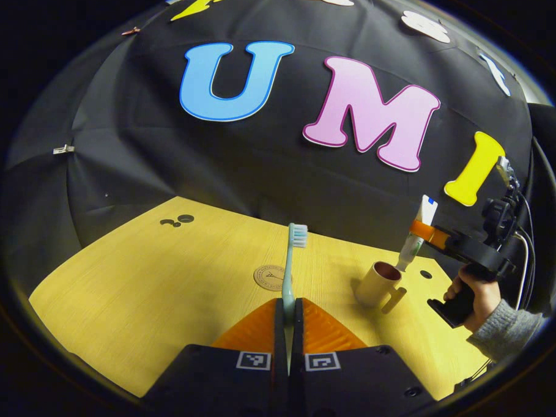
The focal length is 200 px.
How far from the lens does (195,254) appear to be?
1.421 feet

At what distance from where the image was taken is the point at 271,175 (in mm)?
565

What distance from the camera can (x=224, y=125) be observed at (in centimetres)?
48.7

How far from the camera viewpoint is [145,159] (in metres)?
0.544

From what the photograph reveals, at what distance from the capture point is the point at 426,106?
0.369 m

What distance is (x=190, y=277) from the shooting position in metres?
0.358

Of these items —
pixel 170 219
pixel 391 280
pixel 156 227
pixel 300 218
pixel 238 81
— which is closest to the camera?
pixel 391 280

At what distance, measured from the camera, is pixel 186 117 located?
47.7 cm

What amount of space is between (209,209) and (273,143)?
1.108ft

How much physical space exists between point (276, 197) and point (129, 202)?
560 mm

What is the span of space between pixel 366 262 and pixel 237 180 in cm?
50.3

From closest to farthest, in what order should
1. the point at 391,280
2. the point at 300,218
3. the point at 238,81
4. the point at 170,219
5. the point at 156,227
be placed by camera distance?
the point at 391,280 → the point at 238,81 → the point at 156,227 → the point at 170,219 → the point at 300,218

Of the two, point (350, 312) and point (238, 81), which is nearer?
point (350, 312)

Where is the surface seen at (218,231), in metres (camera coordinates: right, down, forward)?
(-0.176, 0.075, 0.555)

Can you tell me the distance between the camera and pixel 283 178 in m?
0.566

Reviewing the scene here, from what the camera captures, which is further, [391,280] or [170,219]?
[170,219]

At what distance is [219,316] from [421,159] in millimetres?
680

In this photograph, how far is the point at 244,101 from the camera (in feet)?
1.452

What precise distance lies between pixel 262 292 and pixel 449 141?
0.720m

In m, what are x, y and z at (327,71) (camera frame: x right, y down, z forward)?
(0.119, -0.405, 0.378)

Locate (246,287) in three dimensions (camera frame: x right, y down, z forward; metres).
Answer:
(-0.068, 0.187, 0.376)

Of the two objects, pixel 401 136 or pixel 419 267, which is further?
pixel 419 267

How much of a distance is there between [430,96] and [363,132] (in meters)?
0.281
